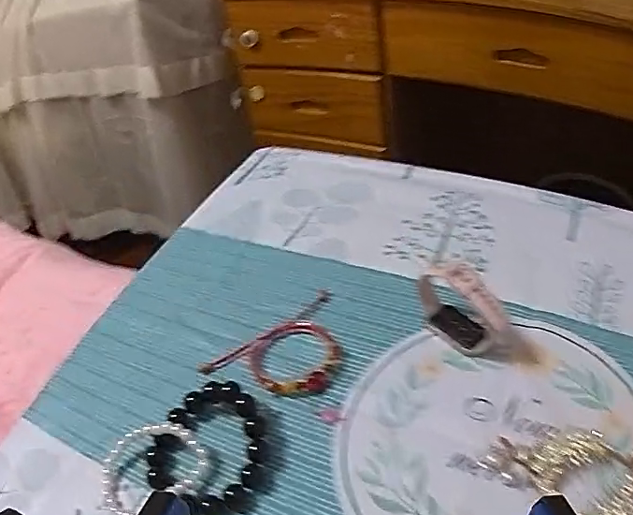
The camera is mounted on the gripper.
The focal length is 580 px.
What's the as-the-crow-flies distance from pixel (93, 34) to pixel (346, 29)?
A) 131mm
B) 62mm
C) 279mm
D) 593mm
D
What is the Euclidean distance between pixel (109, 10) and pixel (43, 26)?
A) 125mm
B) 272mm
B
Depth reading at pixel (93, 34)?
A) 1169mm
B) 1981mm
A
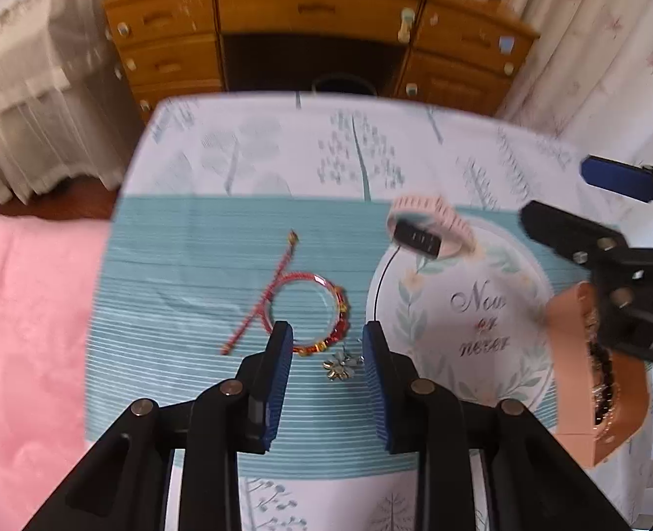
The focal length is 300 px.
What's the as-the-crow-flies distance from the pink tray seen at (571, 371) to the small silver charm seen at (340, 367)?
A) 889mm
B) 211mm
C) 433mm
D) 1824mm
B
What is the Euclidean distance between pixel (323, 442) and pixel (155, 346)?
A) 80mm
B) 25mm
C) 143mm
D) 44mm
C
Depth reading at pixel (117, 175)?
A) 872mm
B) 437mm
A
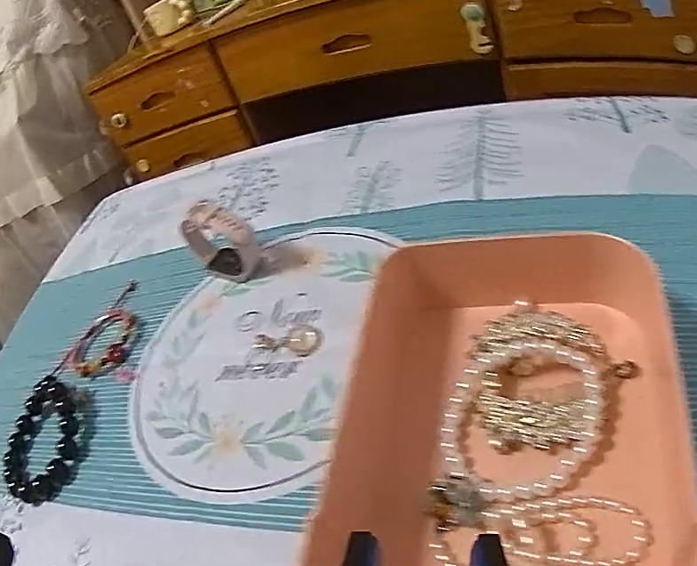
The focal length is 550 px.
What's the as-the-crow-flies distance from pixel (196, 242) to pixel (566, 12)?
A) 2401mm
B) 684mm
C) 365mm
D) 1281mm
B
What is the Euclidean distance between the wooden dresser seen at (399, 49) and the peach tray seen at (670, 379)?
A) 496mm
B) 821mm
B
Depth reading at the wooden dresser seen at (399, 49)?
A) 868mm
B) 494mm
A
